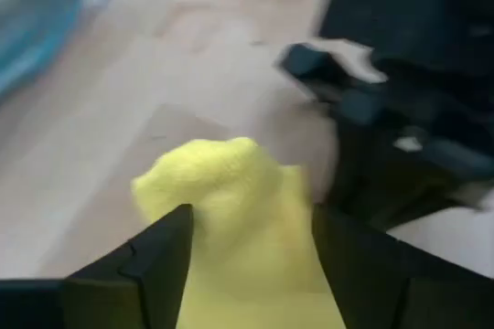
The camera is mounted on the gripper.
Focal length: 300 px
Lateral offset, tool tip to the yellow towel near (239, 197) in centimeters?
left by 0.5
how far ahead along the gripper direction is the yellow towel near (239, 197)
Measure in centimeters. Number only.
1.9
